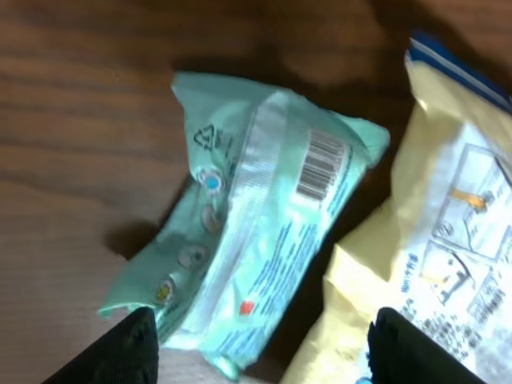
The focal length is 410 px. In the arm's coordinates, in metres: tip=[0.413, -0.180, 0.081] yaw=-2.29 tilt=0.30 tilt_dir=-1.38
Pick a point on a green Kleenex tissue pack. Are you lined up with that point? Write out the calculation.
Green Kleenex tissue pack: pixel (281, 155)
Going straight down, the gripper lands at: (232, 255)
Offset right in the image ≈ 0.016 m
Offset up in the image ≈ 0.034 m
Image right, in the arm's axes = (cos(yaw), sin(yaw)) = (cos(-2.29), sin(-2.29)) = (-0.659, -0.752)
Image up, in the arm's axes = (-sin(yaw), cos(yaw)) = (0.752, -0.659)
Move = offset right · image right + offset up · image up = 0.016 · (-0.659, -0.752) + 0.034 · (0.752, -0.659) = (0.015, -0.034) m
Target = tip + move = (0.413, -0.180) + (0.015, -0.034) = (0.428, -0.214) m
Distance to move = √(0.015² + (-0.034)²) = 0.037 m
Lined up (within 0.02 m)? 0.037 ≥ 0.02, so no
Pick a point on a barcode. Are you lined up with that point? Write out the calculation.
Barcode: pixel (326, 148)
Going straight down, the gripper lands at: (232, 255)
Offset right in the image ≈ 0.033 m
Offset up in the image ≈ 0.037 m
Image right, in the arm's axes = (cos(yaw), sin(yaw)) = (cos(-2.29), sin(-2.29)) = (-0.659, -0.752)
Image up, in the arm's axes = (-sin(yaw), cos(yaw)) = (0.752, -0.659)
Move = offset right · image right + offset up · image up = 0.033 · (-0.659, -0.752) + 0.037 · (0.752, -0.659) = (0.006, -0.049) m
Target = tip + move = (0.413, -0.180) + (0.006, -0.049) = (0.419, -0.229) m
Distance to move = √(0.006² + (-0.049)²) = 0.049 m
Lined up (within 0.02 m)? 0.049 ≥ 0.02, so no
